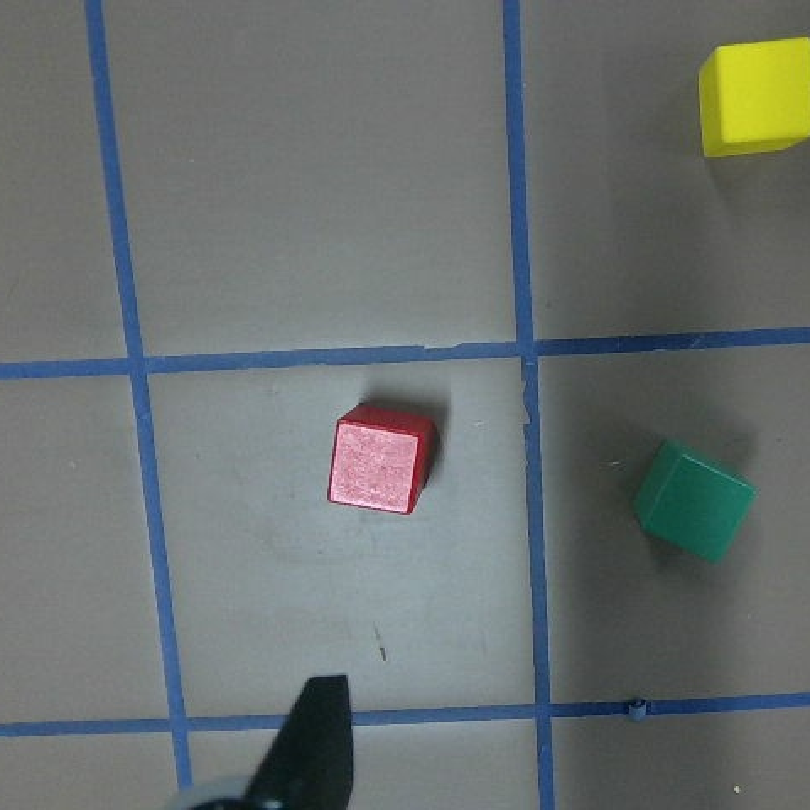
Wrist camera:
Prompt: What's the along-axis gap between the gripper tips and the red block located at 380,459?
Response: ~27.4 cm

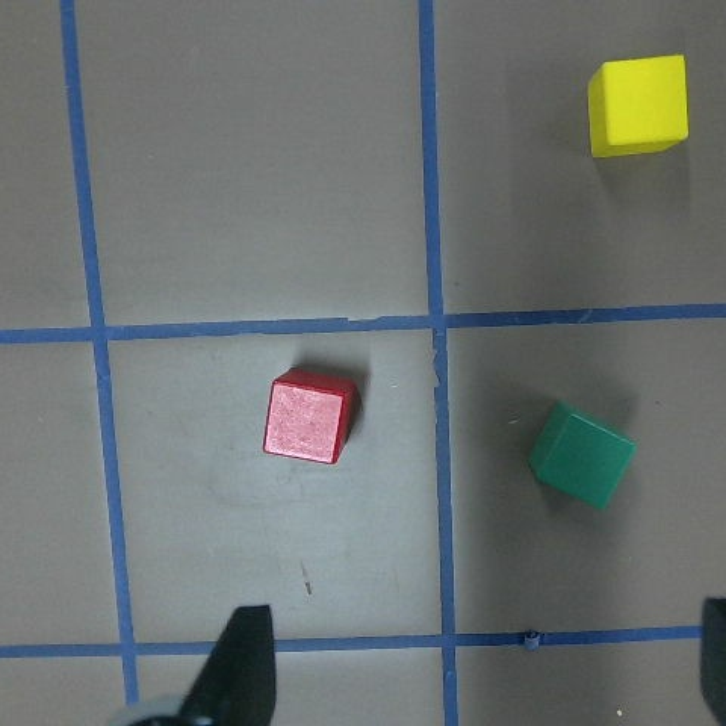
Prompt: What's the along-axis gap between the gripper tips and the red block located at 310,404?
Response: ~28.6 cm

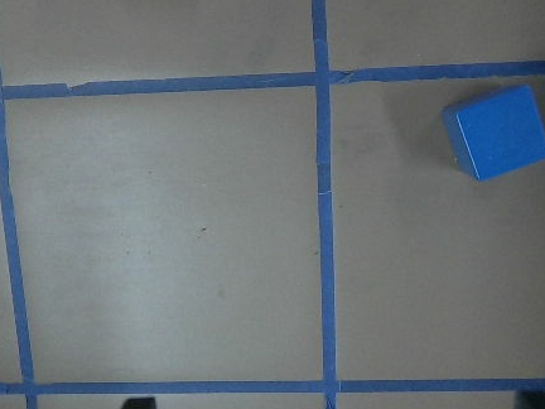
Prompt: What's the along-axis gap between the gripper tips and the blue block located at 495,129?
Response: ~22.4 cm

